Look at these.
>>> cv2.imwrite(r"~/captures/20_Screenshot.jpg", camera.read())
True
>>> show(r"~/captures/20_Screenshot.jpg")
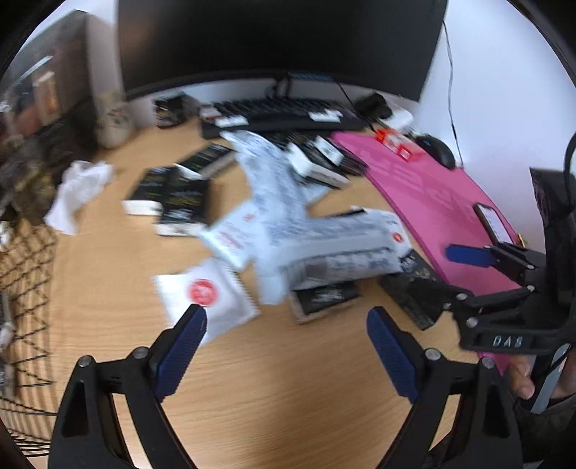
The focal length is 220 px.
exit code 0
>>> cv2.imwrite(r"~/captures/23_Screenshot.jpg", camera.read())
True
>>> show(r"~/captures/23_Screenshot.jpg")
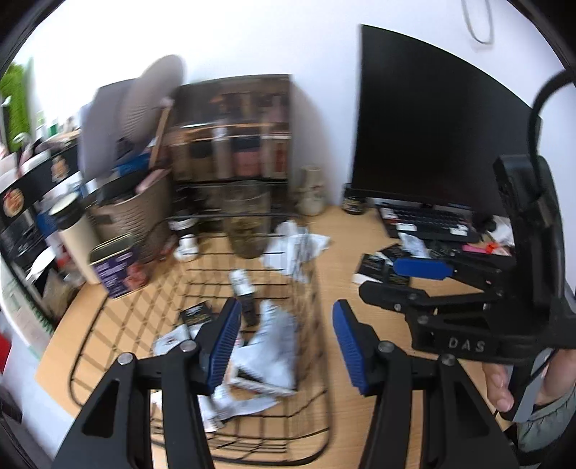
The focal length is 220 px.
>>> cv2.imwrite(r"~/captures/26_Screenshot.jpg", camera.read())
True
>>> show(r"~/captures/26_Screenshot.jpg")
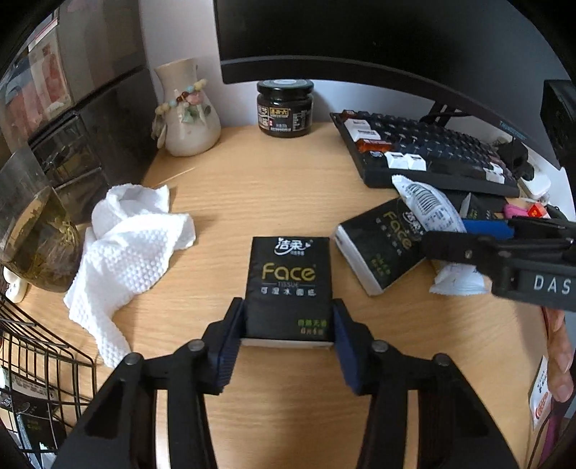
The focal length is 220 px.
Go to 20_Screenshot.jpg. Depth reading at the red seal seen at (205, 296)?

Around 6.0 inches

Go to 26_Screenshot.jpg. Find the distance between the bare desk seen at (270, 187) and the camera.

Around 7.4 inches

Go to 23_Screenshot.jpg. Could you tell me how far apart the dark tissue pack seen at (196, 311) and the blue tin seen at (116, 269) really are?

Around 6.4 inches

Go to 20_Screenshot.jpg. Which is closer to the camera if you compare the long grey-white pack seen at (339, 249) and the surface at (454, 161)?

The long grey-white pack seen at (339, 249)

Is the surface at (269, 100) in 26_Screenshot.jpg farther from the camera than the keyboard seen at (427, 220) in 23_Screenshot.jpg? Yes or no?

No

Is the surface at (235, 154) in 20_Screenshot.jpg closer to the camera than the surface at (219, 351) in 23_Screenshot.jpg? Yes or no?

No

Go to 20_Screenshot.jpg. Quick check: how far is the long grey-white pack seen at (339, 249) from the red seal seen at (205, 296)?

Around 4.0 inches

